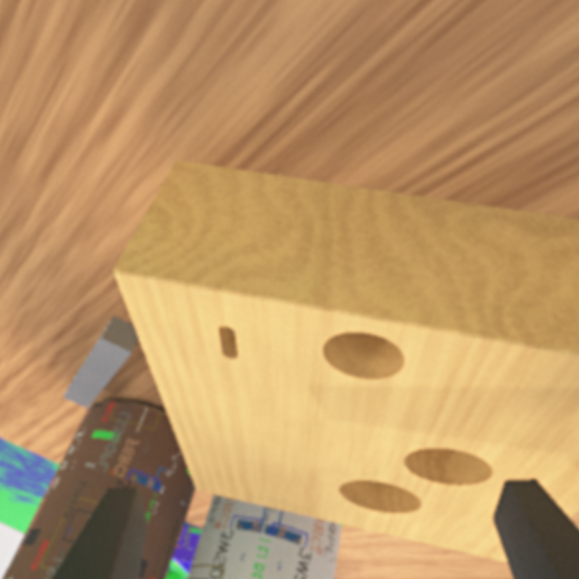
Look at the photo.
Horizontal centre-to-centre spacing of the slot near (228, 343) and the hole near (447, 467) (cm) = 7.5 cm
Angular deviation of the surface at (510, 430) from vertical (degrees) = 90°
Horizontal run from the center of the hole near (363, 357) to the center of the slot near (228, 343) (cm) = 3.2 cm
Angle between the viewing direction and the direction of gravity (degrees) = 51°
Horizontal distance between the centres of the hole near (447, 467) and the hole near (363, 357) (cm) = 5.6 cm
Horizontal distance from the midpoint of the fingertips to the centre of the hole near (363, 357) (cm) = 2.3 cm
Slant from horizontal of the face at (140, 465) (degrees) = 90°
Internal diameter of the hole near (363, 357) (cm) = 1.8 cm
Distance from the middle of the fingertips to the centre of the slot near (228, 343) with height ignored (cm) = 3.4 cm
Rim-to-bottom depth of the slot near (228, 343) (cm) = 0.6 cm
